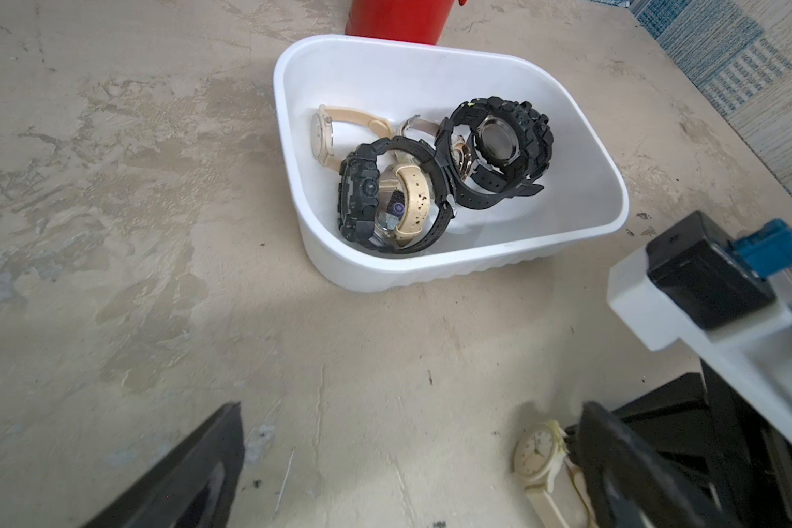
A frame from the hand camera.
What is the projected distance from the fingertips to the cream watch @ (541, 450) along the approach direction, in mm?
55 mm.
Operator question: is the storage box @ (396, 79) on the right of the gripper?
No.
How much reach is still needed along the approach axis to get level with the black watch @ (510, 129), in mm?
206 mm.
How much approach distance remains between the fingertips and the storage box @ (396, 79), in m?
0.223 m.
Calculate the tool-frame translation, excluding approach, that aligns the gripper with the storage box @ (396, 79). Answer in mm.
Left: 13 mm, up: 57 mm.
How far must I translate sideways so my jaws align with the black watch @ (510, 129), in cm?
Right: 7.5 cm.
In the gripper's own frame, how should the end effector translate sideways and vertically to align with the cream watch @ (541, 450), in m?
Right: 0.071 m, down: 0.105 m.
